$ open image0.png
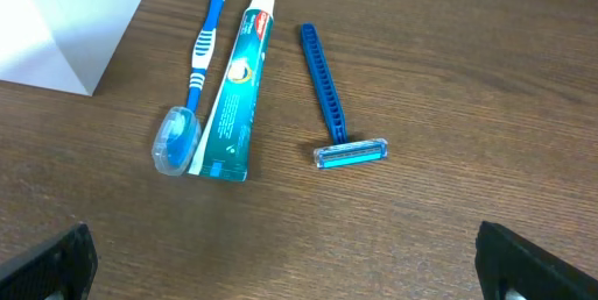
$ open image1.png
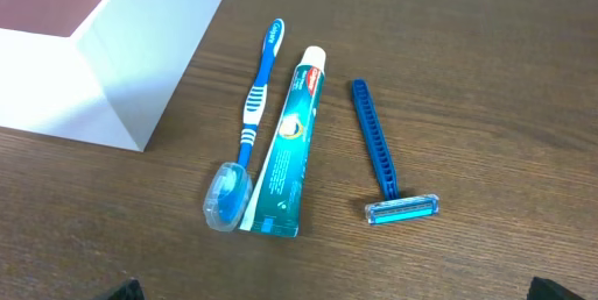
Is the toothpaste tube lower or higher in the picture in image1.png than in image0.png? lower
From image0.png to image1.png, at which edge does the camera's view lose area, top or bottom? bottom
